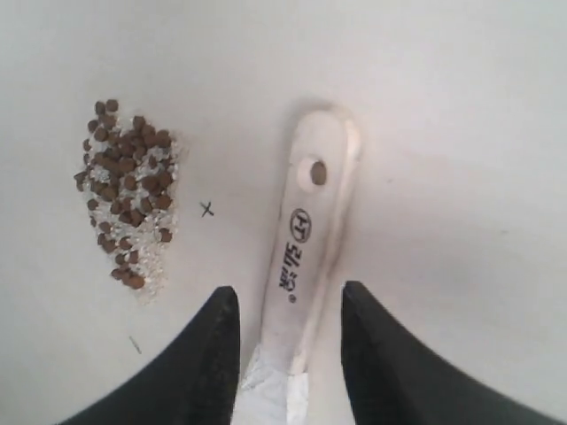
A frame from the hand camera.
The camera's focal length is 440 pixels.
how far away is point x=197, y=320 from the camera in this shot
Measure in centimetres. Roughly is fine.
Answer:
Around 10 cm.
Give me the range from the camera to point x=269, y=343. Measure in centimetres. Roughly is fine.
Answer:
Around 19 cm.
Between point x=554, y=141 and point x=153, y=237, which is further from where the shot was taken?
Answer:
Point x=153, y=237.
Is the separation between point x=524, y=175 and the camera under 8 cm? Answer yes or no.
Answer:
No.
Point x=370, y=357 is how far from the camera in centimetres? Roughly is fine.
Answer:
Around 8 cm.
